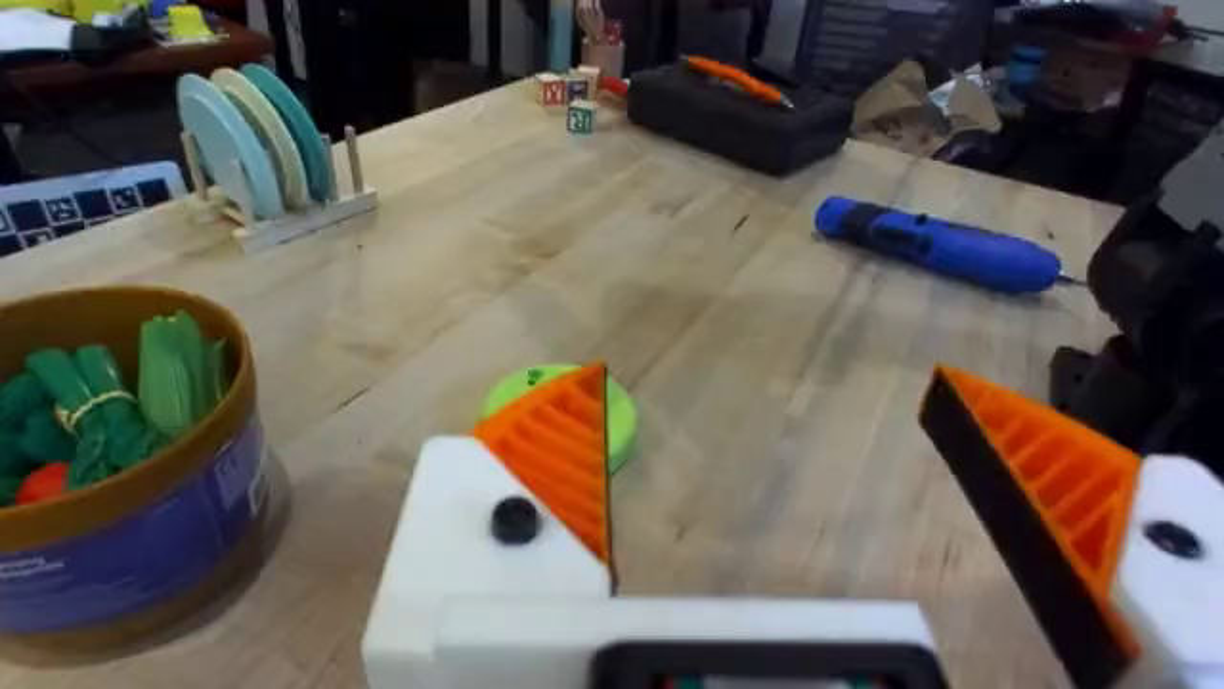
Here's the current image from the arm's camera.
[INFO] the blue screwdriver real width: 48mm
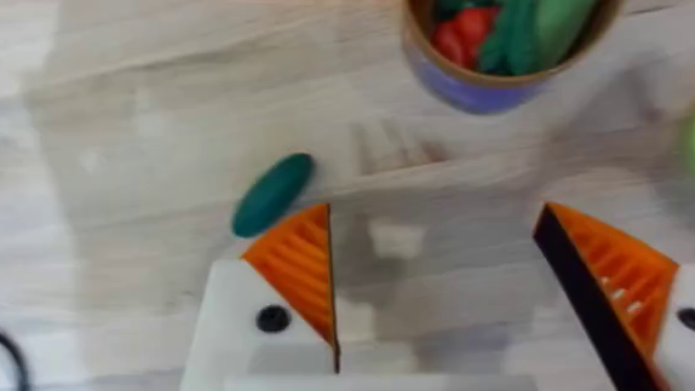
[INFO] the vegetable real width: 36mm
